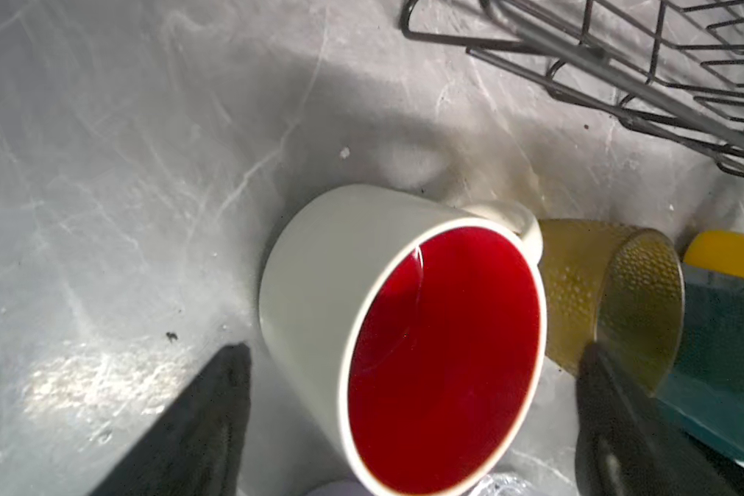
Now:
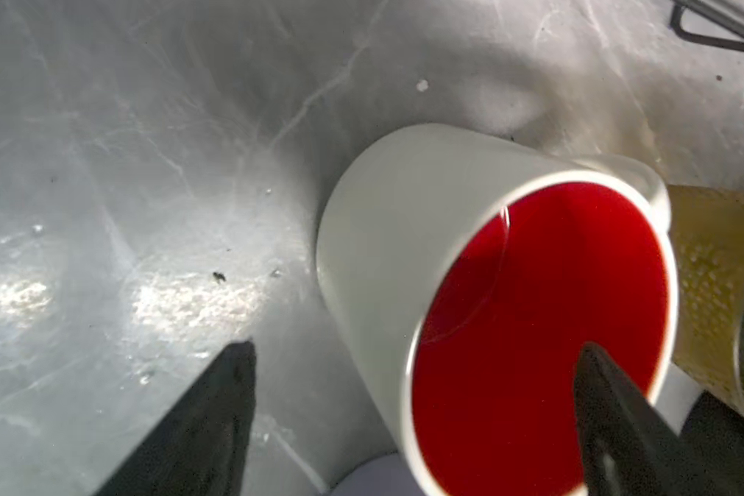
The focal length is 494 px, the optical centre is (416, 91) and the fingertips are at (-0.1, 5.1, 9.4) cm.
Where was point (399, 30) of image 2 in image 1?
[324, 108]
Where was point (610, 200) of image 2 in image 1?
[491, 239]
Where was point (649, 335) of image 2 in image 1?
[528, 342]
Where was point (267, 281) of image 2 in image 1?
[215, 335]
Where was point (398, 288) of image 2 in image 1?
[329, 327]
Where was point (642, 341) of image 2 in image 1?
[524, 348]
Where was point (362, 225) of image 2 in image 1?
[297, 278]
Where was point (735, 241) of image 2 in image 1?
[591, 260]
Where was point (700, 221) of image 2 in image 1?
[567, 248]
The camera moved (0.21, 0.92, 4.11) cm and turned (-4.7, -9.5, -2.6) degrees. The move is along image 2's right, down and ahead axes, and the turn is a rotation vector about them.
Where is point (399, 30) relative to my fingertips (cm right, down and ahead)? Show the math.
Same point in image 1: (324, 108)
Lens distortion: small, but non-square pixels can throw off triangulation
Depth by eye ≈ 18.3 cm
Right of the camera ≈ -0.6 cm
Down from the camera ≈ -2.1 cm
Offset = (right, down, depth) - fingertips = (-0.6, -2.1, 18.3) - (-0.1, 5.1, 9.4) = (-0.5, -7.2, 8.9) cm
Would the fingertips close on that exact spot? no
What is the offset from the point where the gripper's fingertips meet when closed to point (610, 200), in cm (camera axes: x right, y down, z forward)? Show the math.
Same point in image 1: (491, 239)
Lens distortion: small
With the camera's turn undone = (491, 239) rotated by (4.7, 9.5, 2.6) degrees = (569, 206)
Shift in x = 569 - 610 = -41 px
Pixels from centre = 569 - 416 = 153 px
Depth = (focal length × move right - pixels from centre × move ahead) / shift = (494 × 0.21 - 153 × 4.11) / (-41) = (103.74 - 628.83) / (-41) = -525.09 / (-41) = 12.8 cm
Right of the camera = (x - centre x) × depth / focal length = (610 - 416) × 12.8 / 494 = 5.0 cm
Down from the camera = (y - centre y) × depth / focal length = (200 - 91) × 12.8 / 494 = 2.8 cm
Offset = (right, down, depth) - fingertips = (5.0, 2.8, 12.8) - (-0.1, 5.1, 9.4) = (5.1, -2.3, 3.4) cm
Would the fingertips close on that exact spot? no
